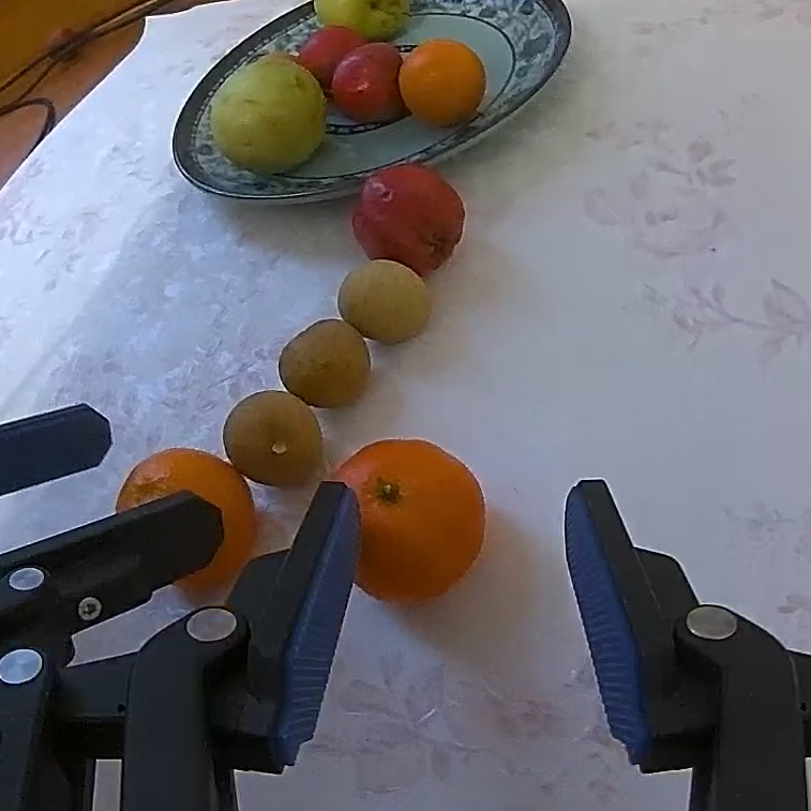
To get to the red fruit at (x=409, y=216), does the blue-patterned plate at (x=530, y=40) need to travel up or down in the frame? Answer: Down
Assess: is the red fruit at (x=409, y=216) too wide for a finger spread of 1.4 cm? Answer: Yes
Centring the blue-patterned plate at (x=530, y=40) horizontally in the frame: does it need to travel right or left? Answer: Left
